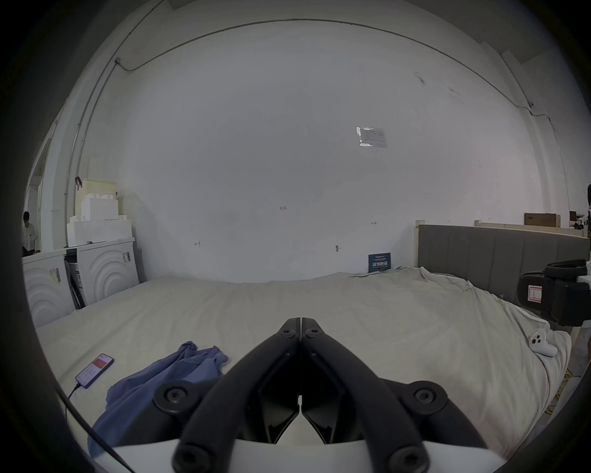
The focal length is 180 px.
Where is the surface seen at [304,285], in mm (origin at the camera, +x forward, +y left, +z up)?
(996, -51, -277)

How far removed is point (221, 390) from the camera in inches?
1.75

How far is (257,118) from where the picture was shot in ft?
3.700

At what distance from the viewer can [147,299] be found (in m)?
0.733

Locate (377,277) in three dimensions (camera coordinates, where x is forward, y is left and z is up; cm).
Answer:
(101.0, -49.3, -24.7)

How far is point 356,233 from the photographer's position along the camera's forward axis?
3.863ft

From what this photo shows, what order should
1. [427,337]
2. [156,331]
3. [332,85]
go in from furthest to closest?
[332,85]
[156,331]
[427,337]

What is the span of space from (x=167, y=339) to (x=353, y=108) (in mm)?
1700

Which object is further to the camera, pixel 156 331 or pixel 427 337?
pixel 156 331

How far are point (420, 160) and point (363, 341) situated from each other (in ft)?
4.524

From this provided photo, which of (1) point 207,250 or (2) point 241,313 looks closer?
(2) point 241,313

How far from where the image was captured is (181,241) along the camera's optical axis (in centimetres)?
119.9

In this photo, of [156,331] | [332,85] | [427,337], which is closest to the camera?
[427,337]

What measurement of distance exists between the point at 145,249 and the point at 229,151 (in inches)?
42.46

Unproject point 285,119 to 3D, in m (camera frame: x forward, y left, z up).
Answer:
(1.127, 0.079, 0.838)

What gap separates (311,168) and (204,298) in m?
1.009

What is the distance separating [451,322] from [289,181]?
1.136 meters

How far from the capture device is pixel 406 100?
42.25 inches

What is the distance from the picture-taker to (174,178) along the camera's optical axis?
45.83 inches

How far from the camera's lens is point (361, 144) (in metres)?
1.133

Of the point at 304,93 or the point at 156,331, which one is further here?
the point at 304,93

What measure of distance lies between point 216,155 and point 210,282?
88.9 centimetres

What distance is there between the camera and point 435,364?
28.1 cm
